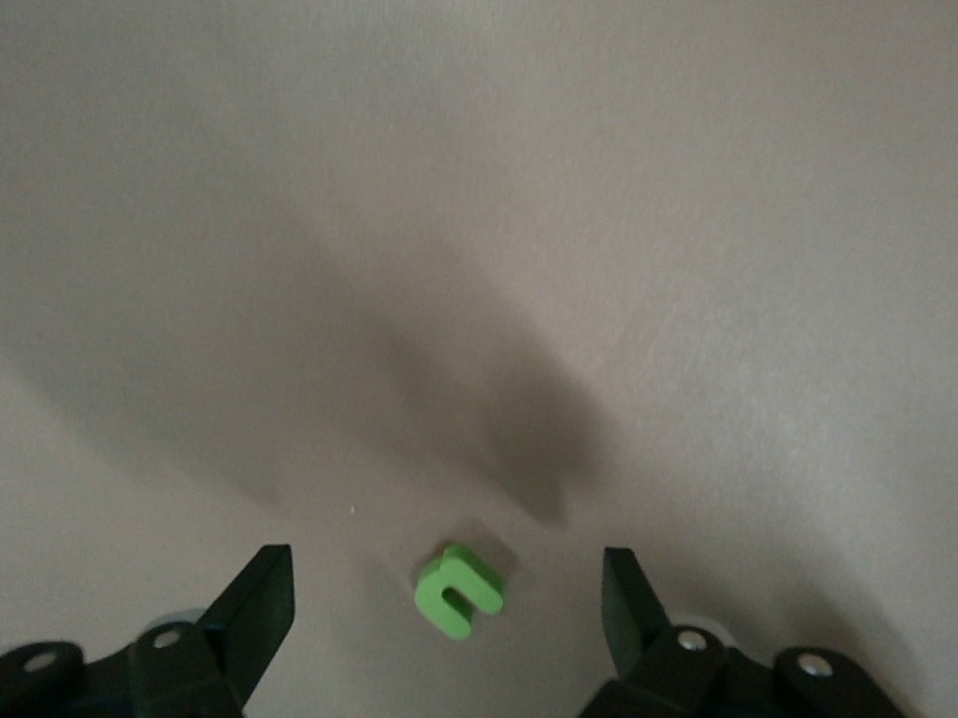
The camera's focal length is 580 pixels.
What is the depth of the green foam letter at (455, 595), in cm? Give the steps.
Physical size ~ 2.6 cm
Opposite edges: (431, 622), (485, 564)
Apparent size = sqrt((485 - 431)**2 + (622 - 564)**2) = 79 px
Distance from the camera = focal length * physical size / apparent size = 580 * 2.6 / 79 = 19.1 cm
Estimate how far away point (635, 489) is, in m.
0.176
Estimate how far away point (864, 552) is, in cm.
17.7
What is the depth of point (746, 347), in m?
0.164
